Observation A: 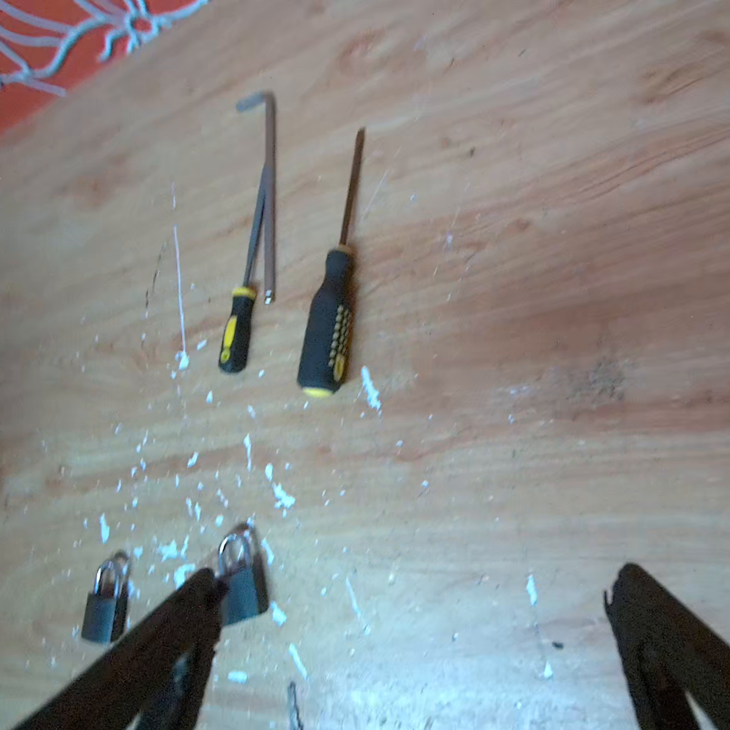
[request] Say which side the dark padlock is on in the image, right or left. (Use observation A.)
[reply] left
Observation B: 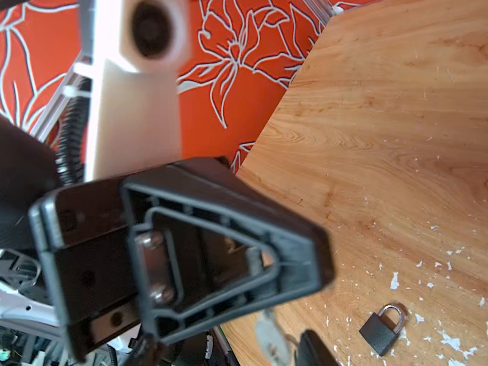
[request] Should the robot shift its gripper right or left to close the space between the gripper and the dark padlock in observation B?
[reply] right
